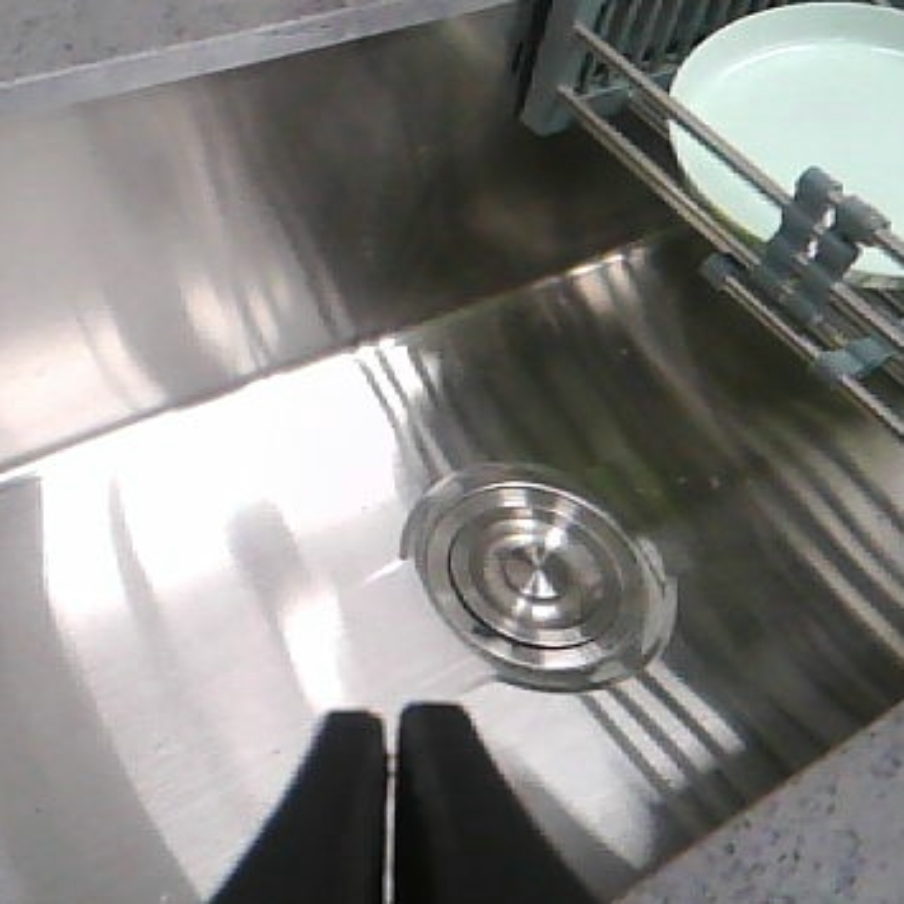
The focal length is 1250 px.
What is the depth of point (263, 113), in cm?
54.3
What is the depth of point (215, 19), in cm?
51.5
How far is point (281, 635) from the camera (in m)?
0.572
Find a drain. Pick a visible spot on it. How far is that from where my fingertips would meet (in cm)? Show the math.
Where the fingertips would meet: at (389, 787), depth ≈ 12.0 cm
Drain: at (533, 574), depth ≈ 62.1 cm
Forward = object depth - fingertip depth = 62.1 - 12.0 = 50.1 cm
Right of the fingertips ≈ 7.2 cm
Down from the fingertips ≈ 2.0 cm
Straight-line distance = √(forward² + right² + down²) = √(50.1² + 7.2² + 2.0²) = 50.7 cm
